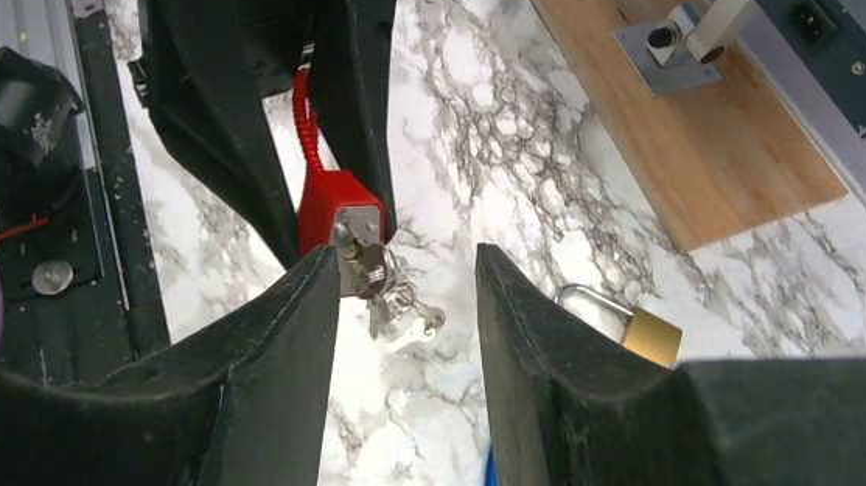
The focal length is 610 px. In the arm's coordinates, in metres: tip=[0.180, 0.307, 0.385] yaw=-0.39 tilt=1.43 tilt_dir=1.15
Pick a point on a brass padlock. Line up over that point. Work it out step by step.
Brass padlock: pixel (650, 337)
Going straight down, the gripper lands at: (346, 460)
Gap right in the image ≈ 0.256 m
Gap up in the image ≈ 0.097 m
Image right, in the arm's axes = (cos(yaw), sin(yaw)) = (cos(-0.39), sin(-0.39)) = (0.925, -0.380)
Image up, in the arm's axes = (-sin(yaw), cos(yaw)) = (0.380, 0.925)
Move = gap right · image right + gap up · image up = 0.256 · (0.925, -0.380) + 0.097 · (0.380, 0.925) = (0.274, -0.008) m
Target = tip + move = (0.180, 0.307) + (0.274, -0.008) = (0.454, 0.299) m
Length of the move = √(0.274² + (-0.008)²) = 0.274 m
Lined up before moving (within 0.02 m)? 0.274 ≥ 0.02, so no
